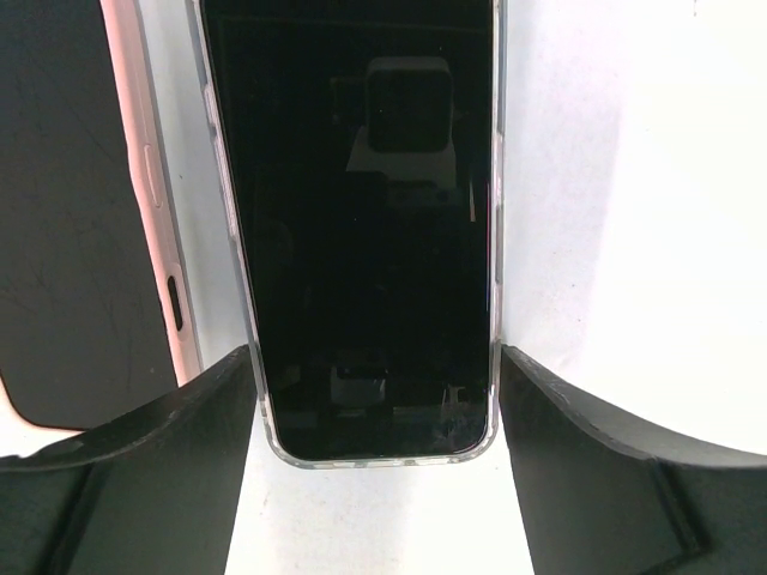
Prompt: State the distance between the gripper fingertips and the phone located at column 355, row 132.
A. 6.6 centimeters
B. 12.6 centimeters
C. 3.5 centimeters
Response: A

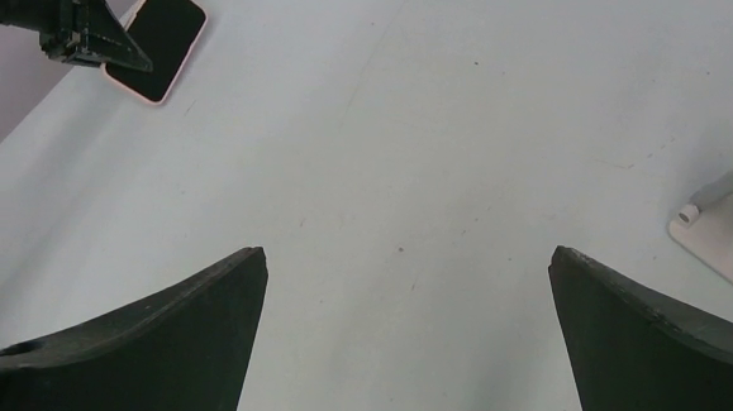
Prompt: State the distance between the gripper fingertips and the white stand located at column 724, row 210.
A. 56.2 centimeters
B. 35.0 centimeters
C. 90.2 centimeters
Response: B

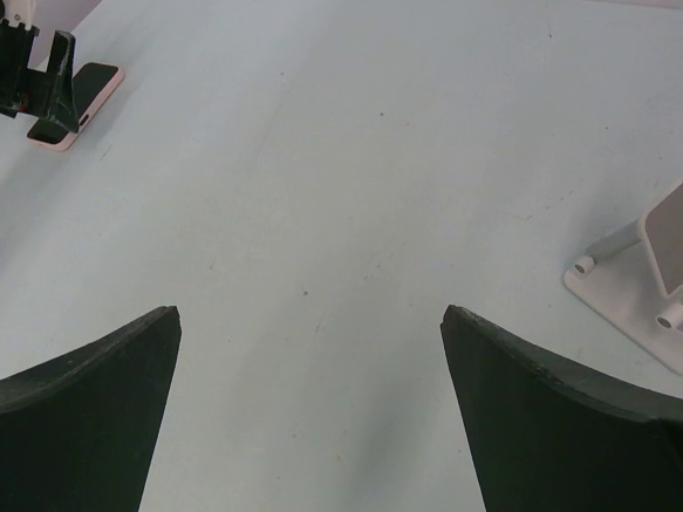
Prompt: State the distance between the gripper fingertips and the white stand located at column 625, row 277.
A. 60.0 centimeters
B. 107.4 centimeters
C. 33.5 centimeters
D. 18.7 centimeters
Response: C

